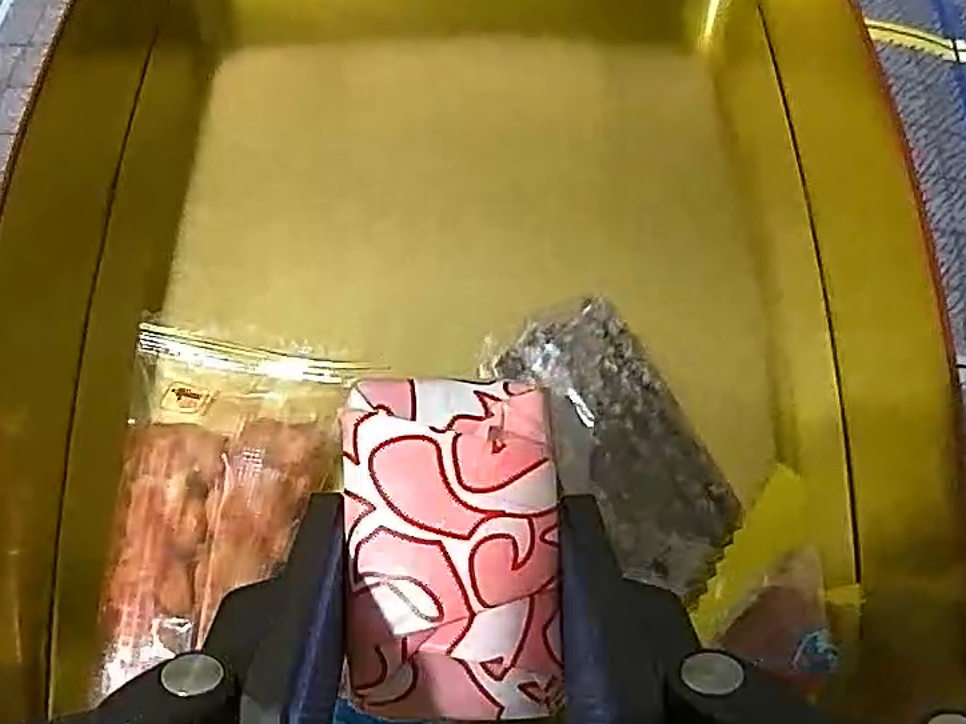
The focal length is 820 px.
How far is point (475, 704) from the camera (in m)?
0.098
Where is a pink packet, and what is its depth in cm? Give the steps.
Location: (454, 500)
Edge pixels: (347, 552), (557, 546)
Size in pixels = sqrt((557 - 347)**2 + (552 - 546)**2) = 210 px
Actual size ~ 2.8 cm
Depth = focal length * actual size / size in pixels = 820 * 2.8 / 210 = 10.9 cm
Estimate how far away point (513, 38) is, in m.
0.216
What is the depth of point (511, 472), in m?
0.109
